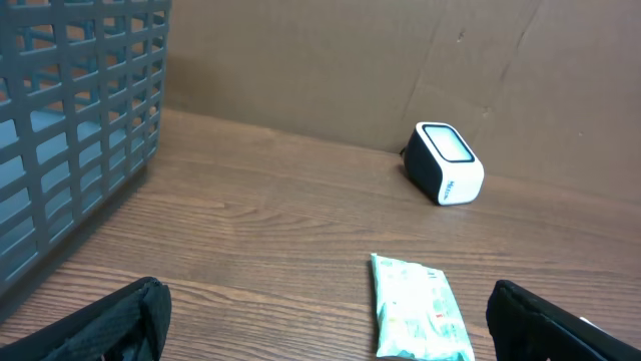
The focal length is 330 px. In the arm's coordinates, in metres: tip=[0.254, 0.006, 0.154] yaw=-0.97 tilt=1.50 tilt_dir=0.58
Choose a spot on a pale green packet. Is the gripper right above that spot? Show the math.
Pale green packet: at (424, 334)
Spot straight below the gripper: below the image
Offset right in the image ~ 0.116 m
Offset up in the image ~ 0.096 m
Image right, in the arm's axes = (cos(yaw), sin(yaw)) = (cos(-0.97), sin(-0.97)) = (0.565, -0.825)
Image up, in the arm's axes = (-sin(yaw), cos(yaw)) = (0.825, 0.565)
Move = offset right * image right + offset up * image up = 0.116 * (0.565, -0.825) + 0.096 * (0.825, 0.565) = (0.145, -0.041) m
Target = tip + move = (0.254, 0.006) + (0.145, -0.041) = (0.399, -0.035) m
Length of the move = sqrt(0.145**2 + (-0.041)**2) = 0.151 m
Lined up (within 0.02 m)? 0.151 >= 0.02, so no
